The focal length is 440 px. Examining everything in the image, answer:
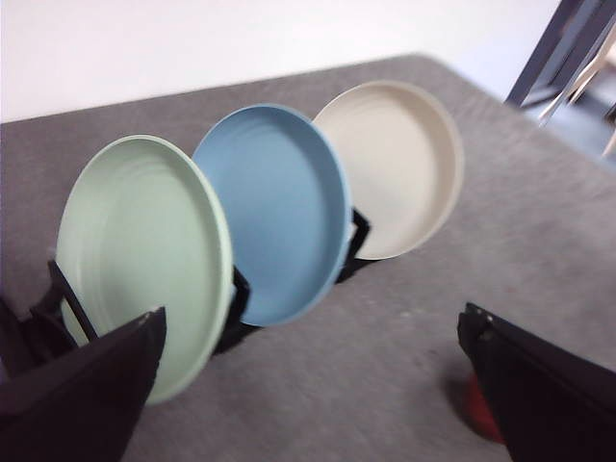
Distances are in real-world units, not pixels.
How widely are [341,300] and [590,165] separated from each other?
0.643m

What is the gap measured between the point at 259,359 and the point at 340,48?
67.1 cm

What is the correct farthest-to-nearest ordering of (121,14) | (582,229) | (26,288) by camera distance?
(582,229), (121,14), (26,288)

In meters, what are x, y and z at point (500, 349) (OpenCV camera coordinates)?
(0.040, 0.025, 0.094)

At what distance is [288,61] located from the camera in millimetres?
810

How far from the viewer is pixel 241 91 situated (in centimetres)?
75.0

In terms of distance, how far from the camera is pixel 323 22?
2.624 feet

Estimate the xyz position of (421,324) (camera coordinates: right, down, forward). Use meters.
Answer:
(0.118, 0.104, 0.489)

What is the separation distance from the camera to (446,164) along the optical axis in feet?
1.520

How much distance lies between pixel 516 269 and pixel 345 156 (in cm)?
27.9

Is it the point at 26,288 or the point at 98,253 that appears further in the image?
the point at 26,288

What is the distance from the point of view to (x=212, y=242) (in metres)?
0.313

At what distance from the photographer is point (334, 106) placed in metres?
0.525

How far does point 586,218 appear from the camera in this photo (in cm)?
70.9

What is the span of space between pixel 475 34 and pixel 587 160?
0.472 meters

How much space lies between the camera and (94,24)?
0.564 m

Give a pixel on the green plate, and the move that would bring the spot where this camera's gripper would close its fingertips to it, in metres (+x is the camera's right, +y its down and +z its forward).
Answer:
(145, 250), offset (-0.142, -0.011, 0.234)

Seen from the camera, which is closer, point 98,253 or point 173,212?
point 173,212
